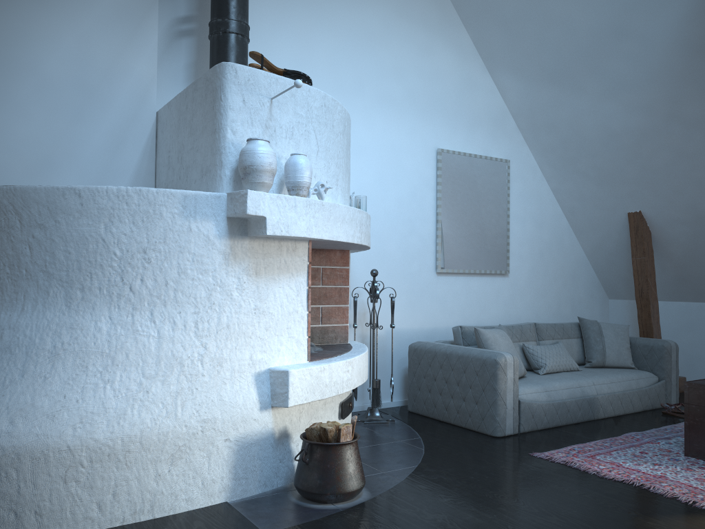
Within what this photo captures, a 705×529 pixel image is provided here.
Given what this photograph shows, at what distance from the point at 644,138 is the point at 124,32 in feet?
14.6

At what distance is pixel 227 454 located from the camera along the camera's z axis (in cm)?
314

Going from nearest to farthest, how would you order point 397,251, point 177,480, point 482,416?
point 177,480, point 482,416, point 397,251

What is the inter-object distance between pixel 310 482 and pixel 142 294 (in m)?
1.27

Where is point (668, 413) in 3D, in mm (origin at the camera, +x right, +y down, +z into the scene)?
(2742, 1295, 5303)

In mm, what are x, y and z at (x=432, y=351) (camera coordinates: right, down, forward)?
(666, 723, 5070)

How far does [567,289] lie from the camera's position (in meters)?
6.87

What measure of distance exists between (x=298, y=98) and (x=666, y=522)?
294 cm

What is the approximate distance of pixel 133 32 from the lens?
13.7 ft

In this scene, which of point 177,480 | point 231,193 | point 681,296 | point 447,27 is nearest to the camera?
point 177,480

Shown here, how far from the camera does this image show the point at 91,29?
159 inches

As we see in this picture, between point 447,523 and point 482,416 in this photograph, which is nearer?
point 447,523

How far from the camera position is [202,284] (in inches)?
124

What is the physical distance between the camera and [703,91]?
493 cm

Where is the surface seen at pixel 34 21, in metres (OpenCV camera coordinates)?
(-2.01, -1.53, 3.85)

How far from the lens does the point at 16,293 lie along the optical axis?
3007mm

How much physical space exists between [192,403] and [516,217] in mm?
4397

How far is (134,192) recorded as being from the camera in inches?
120

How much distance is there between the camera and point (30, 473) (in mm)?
2639

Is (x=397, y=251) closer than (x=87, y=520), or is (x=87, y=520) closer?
(x=87, y=520)

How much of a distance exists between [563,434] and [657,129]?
284 centimetres

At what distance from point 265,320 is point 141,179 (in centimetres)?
156

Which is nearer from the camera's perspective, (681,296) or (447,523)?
(447,523)
